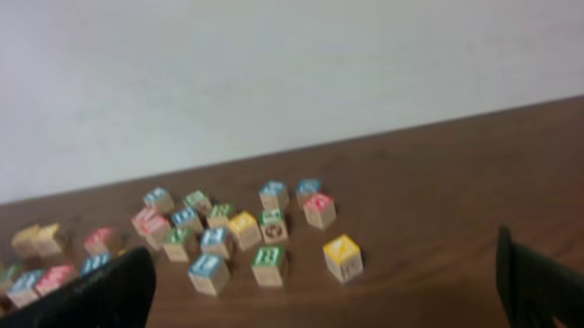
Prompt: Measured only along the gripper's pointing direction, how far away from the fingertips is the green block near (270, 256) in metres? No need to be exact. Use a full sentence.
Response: The approach-axis offset between the TCP and the green block near (270, 256) is 0.22 metres.

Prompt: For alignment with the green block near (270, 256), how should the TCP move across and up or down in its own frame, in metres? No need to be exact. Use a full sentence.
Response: The sideways and vertical offset from the gripper's axis to the green block near (270, 256) is 0.05 metres to the left and 0.18 metres down.

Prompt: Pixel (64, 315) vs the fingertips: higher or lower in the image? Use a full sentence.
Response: Pixel (64, 315) is lower in the image.

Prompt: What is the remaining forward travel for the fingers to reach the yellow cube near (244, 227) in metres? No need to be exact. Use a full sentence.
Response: Along where the gripper points, the separation between its tips and the yellow cube near (244, 227) is 0.27 metres.

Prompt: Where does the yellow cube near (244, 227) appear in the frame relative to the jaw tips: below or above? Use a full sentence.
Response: In the frame, the yellow cube near (244, 227) is above the jaw tips.

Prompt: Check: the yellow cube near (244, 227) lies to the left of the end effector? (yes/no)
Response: Yes

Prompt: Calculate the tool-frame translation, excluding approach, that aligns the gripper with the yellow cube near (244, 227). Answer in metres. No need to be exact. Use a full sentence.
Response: The sideways and vertical offset from the gripper's axis to the yellow cube near (244, 227) is 0.09 metres to the left and 0.19 metres down.

